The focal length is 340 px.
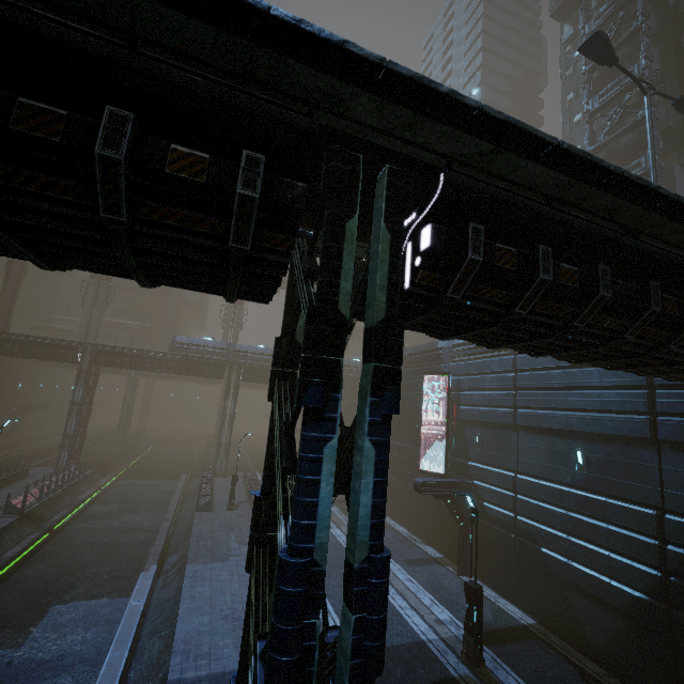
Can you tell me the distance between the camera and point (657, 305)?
20.1ft

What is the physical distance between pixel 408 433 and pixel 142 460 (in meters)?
38.2

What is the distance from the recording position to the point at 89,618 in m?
14.1

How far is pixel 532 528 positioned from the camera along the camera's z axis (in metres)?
15.7

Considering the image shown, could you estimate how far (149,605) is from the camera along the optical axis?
1528cm

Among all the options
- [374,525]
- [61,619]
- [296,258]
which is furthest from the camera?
[61,619]

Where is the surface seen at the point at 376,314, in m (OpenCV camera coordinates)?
(0.48, -0.37, 4.68)

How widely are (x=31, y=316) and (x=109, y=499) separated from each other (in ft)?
134

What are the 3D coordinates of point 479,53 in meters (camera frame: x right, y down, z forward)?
(20.08, -42.11, 50.00)

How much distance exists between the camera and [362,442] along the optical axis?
14.5ft

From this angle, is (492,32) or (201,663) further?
(492,32)

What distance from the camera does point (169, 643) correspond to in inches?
474

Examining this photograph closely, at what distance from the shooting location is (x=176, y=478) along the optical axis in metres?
38.0

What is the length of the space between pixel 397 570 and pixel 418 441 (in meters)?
8.96

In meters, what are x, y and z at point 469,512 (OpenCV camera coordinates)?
(7.11, 9.49, 19.03)

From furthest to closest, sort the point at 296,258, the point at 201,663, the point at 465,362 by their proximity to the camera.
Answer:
the point at 465,362 > the point at 201,663 > the point at 296,258

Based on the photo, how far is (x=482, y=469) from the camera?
19.0m

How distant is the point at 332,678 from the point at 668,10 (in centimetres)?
4546

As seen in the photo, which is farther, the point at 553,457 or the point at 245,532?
the point at 245,532

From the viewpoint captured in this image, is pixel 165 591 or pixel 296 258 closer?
pixel 296 258

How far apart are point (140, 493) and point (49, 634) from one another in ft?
65.7

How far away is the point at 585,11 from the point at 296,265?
1754 inches

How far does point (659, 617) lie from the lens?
1107cm
